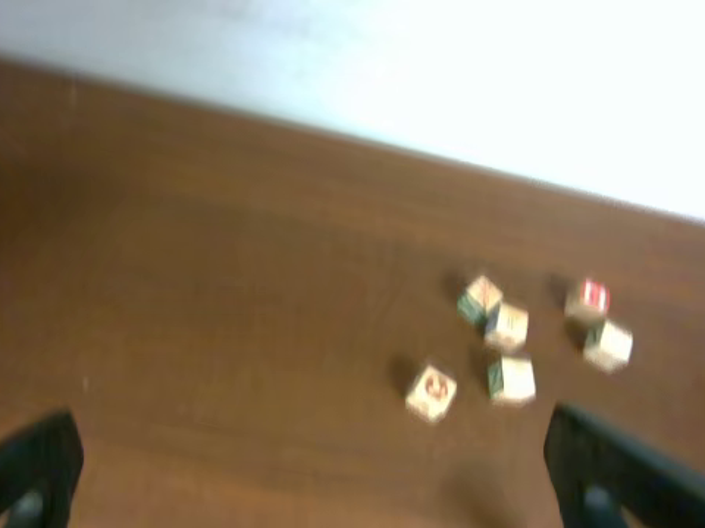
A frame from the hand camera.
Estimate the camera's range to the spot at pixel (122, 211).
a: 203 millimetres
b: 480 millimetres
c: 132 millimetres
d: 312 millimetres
b
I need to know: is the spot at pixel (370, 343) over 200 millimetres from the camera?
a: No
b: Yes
b
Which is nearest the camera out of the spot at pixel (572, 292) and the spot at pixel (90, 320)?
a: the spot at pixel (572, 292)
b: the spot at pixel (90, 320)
b
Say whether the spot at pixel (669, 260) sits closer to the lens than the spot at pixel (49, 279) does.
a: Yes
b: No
b
